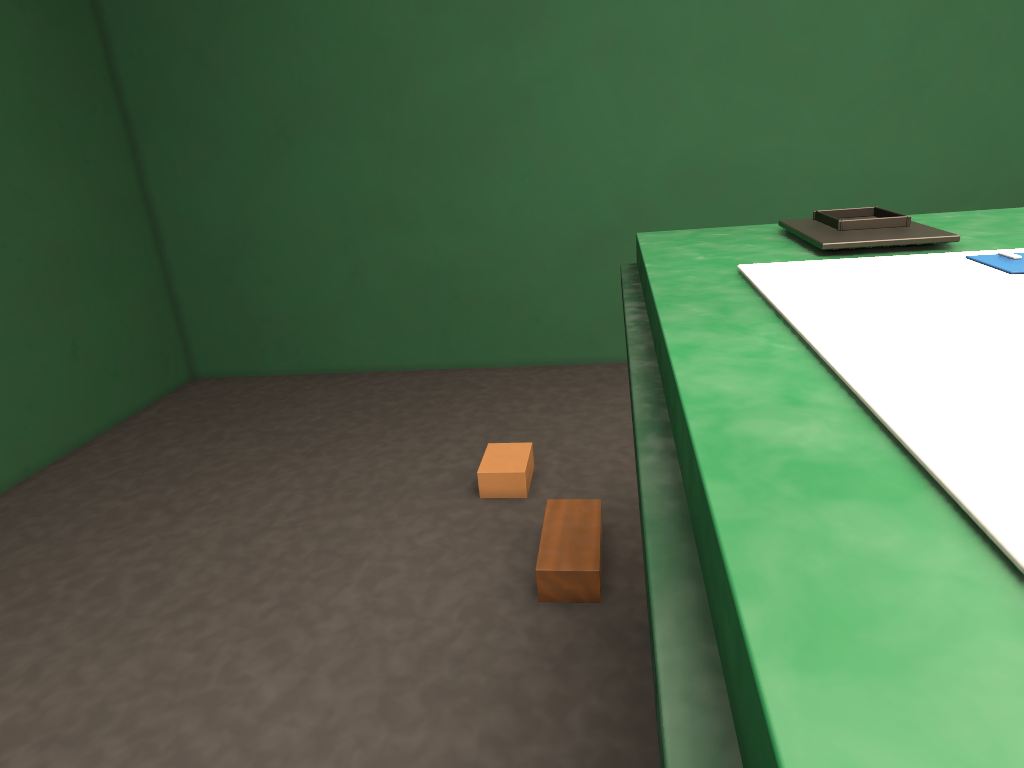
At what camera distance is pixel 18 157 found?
85.70 inches

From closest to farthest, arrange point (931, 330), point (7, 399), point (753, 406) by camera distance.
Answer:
point (753, 406) → point (931, 330) → point (7, 399)

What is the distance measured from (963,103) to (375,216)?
2139 millimetres

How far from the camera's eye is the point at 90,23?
2.500m

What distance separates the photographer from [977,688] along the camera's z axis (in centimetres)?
19.5

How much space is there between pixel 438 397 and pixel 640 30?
1492mm

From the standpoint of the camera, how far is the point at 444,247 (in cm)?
267.4

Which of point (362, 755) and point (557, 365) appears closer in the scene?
point (362, 755)

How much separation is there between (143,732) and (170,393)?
199.7cm

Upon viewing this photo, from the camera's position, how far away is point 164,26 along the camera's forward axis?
2.519 meters

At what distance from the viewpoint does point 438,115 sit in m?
2.499

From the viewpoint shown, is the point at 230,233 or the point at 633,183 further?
the point at 230,233

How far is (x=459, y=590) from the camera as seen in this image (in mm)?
1436

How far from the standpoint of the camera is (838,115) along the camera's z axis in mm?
2321

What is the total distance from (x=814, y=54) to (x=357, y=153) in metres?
1.680

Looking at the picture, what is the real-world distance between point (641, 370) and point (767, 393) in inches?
8.24

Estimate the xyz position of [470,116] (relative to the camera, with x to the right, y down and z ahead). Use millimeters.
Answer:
(-155, -1000, 2485)

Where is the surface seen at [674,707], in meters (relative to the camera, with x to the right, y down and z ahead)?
(0.063, 0.126, 0.258)

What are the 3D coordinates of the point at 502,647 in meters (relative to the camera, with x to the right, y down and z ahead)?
(-0.018, 0.501, 1.264)

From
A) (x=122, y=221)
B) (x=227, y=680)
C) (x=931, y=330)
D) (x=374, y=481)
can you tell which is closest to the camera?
(x=931, y=330)

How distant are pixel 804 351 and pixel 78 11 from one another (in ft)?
9.801

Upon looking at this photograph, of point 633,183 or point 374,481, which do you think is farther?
point 633,183

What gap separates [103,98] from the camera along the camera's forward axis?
255.2 centimetres
